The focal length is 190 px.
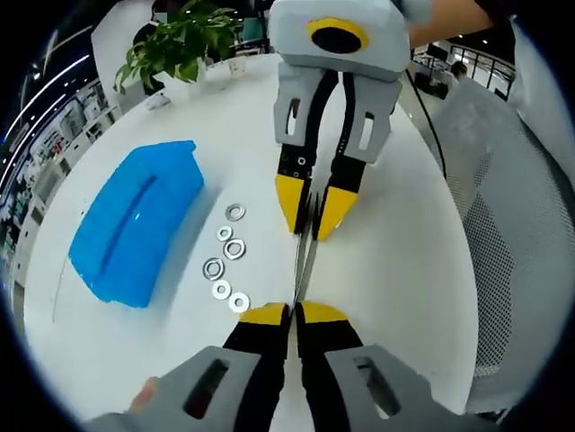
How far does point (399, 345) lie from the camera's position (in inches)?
3.73

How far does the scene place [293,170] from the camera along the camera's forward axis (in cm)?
12.7

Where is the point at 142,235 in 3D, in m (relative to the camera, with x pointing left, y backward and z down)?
(0.117, -0.115, 0.015)

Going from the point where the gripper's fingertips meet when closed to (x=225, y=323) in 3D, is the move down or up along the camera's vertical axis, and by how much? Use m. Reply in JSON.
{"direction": "down", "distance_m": 0.018}

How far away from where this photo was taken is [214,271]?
13.8 centimetres

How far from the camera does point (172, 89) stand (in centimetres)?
42.2

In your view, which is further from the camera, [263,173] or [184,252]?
[263,173]

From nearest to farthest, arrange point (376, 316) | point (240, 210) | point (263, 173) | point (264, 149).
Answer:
point (376, 316), point (240, 210), point (263, 173), point (264, 149)

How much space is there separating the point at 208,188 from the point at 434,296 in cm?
24.3

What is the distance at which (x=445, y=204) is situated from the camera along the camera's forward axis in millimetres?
162

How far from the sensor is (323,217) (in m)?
0.132

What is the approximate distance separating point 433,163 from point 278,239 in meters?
0.240

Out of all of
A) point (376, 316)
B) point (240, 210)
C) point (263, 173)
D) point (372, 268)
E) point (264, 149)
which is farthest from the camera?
point (264, 149)

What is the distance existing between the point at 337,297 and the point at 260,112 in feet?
1.047

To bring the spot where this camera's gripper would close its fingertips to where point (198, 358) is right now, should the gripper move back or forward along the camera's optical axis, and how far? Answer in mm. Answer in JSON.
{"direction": "back", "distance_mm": 70}

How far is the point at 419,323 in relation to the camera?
101mm

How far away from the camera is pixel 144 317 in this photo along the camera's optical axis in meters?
0.111

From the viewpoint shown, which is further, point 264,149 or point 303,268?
point 264,149

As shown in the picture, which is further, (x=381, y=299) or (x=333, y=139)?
(x=333, y=139)

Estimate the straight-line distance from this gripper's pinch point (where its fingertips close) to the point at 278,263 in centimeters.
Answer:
3.6

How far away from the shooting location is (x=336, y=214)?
5.07 inches

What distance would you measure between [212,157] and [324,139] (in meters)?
0.152

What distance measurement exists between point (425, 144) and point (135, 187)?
436 millimetres

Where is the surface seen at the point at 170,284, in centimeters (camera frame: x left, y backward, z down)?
(10.3, -13.1, 5.9)

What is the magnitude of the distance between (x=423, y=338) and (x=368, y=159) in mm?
139

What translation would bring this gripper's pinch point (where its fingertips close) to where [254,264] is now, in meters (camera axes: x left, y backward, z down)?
(0.031, -0.026, -0.022)

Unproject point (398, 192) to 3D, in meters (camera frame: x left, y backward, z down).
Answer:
(-0.114, -0.176, -0.026)
